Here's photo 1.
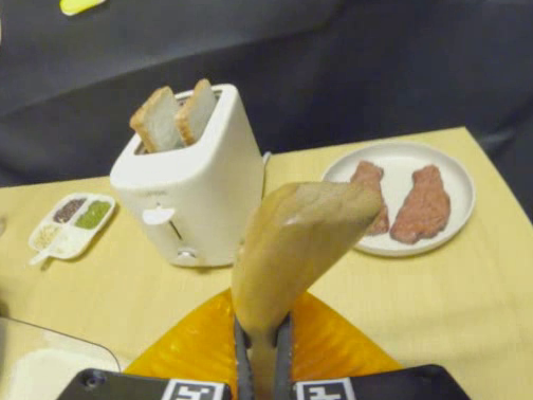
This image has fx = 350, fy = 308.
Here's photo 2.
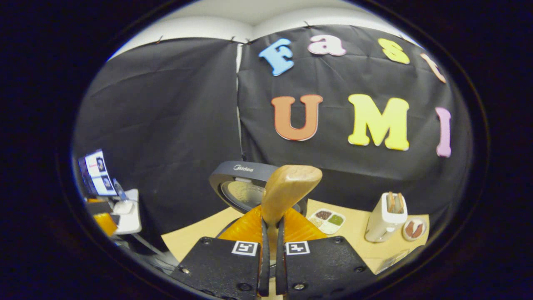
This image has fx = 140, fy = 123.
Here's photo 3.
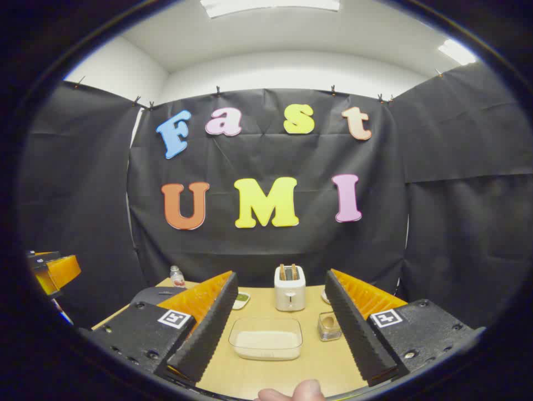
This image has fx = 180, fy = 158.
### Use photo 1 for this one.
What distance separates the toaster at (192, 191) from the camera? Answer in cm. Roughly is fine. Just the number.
33

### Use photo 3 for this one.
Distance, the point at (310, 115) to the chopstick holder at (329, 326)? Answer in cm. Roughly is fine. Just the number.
129

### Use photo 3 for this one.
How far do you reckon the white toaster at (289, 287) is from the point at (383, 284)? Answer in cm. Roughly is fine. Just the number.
83

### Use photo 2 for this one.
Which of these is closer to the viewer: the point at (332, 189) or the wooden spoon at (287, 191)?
wooden spoon at (287, 191)

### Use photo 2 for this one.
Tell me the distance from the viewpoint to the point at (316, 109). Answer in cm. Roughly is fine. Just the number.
69

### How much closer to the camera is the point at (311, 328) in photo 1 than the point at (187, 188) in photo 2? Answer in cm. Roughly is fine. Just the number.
81

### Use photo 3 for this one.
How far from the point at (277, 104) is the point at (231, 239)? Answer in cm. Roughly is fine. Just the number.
104

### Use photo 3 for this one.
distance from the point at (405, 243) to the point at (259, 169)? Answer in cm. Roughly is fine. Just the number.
113

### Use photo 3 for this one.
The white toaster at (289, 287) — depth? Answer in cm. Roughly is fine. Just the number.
61

